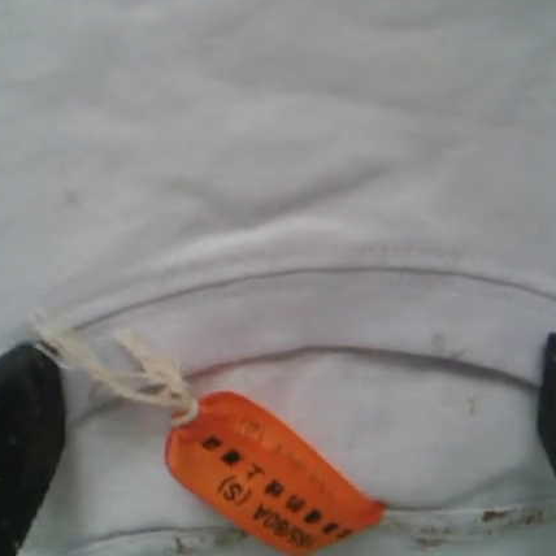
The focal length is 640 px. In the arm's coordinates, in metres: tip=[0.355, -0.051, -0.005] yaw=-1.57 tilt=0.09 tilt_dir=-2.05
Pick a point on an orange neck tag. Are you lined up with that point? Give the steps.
Orange neck tag: at (272, 478)
Where the gripper would land: (298, 361)
Gap right in the image ~ -0.006 m
Gap up in the image ~ -0.013 m
Image right, in the arm's axes = (cos(yaw), sin(yaw)) = (cos(-1.57), sin(-1.57)) = (0.001, -1.000)
Image up, in the arm's axes = (-sin(yaw), cos(yaw)) = (1.000, 0.001)
Move = gap right * image right + gap up * image up = -0.006 * (0.001, -1.000) + (-0.013) * (1.000, 0.001) = (-0.013, 0.006) m
Target = tip + move = (0.355, -0.051) + (-0.013, 0.006) = (0.342, -0.045) m
Length of the move = sqrt((-0.013)**2 + 0.006**2) = 0.014 m
Lined up (within 0.02 m)? 0.014 < 0.02, so yes
